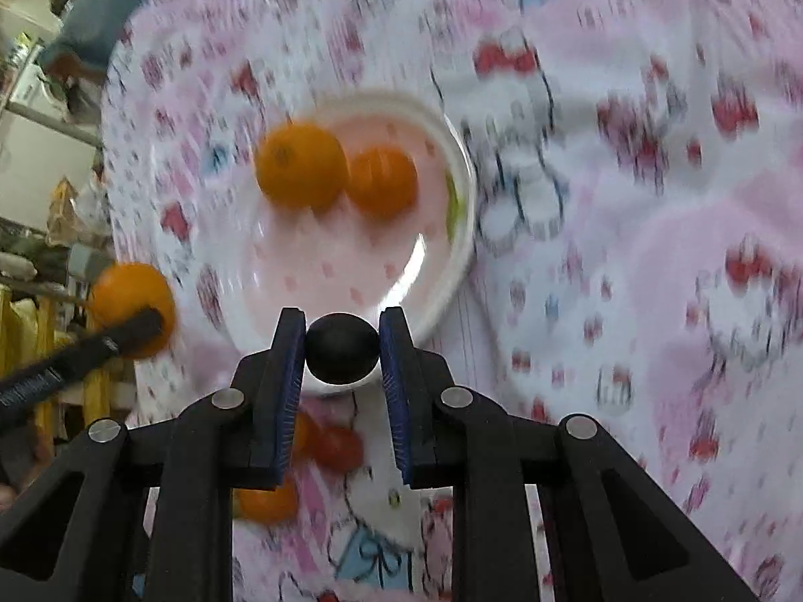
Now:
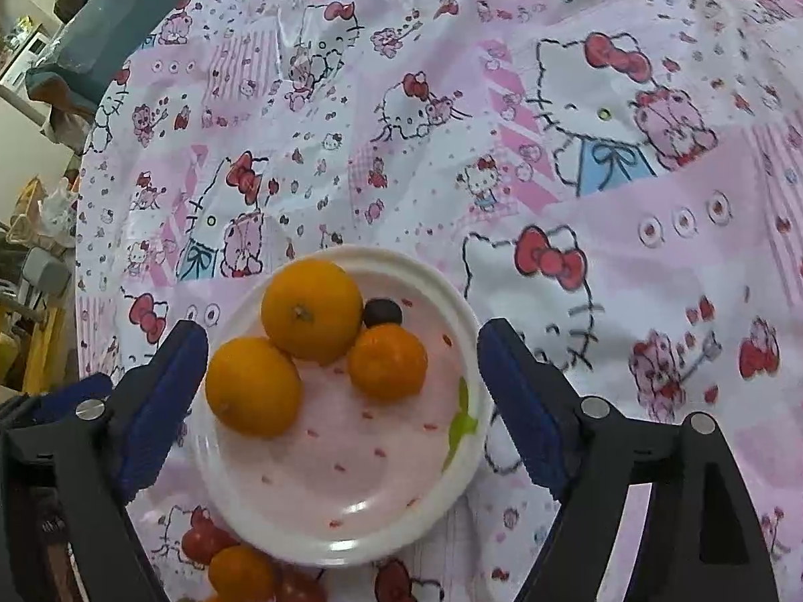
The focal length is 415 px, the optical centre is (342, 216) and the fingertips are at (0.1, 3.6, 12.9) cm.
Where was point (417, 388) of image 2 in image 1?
[412, 200]
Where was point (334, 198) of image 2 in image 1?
[320, 71]
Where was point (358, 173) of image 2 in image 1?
[338, 46]
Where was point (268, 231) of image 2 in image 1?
[270, 115]
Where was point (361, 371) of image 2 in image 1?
[355, 182]
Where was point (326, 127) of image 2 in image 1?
[307, 22]
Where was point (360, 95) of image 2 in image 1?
out of view
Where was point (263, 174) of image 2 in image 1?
[261, 74]
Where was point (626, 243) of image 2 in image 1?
[570, 32]
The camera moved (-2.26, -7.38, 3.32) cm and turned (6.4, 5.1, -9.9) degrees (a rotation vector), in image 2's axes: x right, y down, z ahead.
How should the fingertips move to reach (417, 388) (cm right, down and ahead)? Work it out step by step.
Same point in image 1: (412, 200)
Lens distortion: too large to triangulate
Depth ≈ 20.5 cm
Right of the camera ≈ 4.0 cm
Down from the camera ≈ 9.1 cm
From the fingertips = (right, down, depth) − fingertips = (4.0, 9.1, 20.5) − (0.1, 3.6, 12.9) = (3.9, 5.5, 7.6) cm
Between the fingers? no
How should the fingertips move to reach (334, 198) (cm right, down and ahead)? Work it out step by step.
Same point in image 1: (320, 71)
Lens distortion: too large to triangulate
Depth ≈ 29.1 cm
Right of the camera = (x − centre x) × depth / focal length = (334 − 342) × 29.1 / 415 = -0.6 cm
Down from the camera = (y − centre y) × depth / focal length = (198 − 216) × 29.1 / 415 = -1.3 cm
From the fingertips = (right, down, depth) − fingertips = (-0.6, -1.3, 29.1) − (0.1, 3.6, 12.9) = (-0.7, -4.9, 16.2) cm
Between the fingers? no
